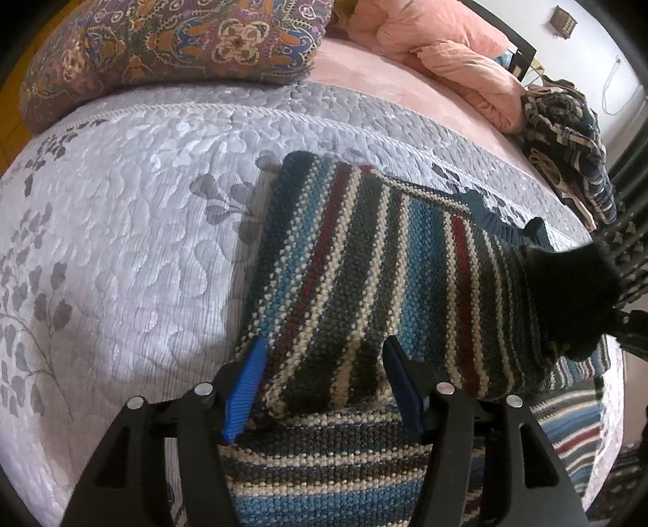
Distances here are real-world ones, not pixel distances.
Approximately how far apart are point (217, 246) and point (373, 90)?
0.390 meters

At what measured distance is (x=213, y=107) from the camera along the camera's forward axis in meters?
0.213

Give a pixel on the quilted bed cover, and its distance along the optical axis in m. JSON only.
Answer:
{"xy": [122, 203], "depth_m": 0.143}

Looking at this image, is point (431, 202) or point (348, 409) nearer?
point (348, 409)

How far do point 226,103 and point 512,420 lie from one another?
0.343 metres

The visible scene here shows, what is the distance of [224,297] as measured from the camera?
0.454ft

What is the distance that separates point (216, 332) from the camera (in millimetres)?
128

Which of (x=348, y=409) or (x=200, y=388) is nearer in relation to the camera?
(x=200, y=388)

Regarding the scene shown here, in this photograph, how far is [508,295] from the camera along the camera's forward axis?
171mm

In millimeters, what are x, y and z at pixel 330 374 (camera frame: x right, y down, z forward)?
(4, 50, 118)

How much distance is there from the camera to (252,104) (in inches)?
8.99

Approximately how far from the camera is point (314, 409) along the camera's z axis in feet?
0.357

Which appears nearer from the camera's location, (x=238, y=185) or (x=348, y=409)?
(x=348, y=409)

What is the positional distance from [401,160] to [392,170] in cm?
2.7

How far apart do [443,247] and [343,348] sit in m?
0.113

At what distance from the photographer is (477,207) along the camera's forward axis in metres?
0.221

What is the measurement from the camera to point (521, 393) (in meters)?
0.124

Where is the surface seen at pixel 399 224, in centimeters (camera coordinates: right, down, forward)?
(5.5, -3.7, 17.3)
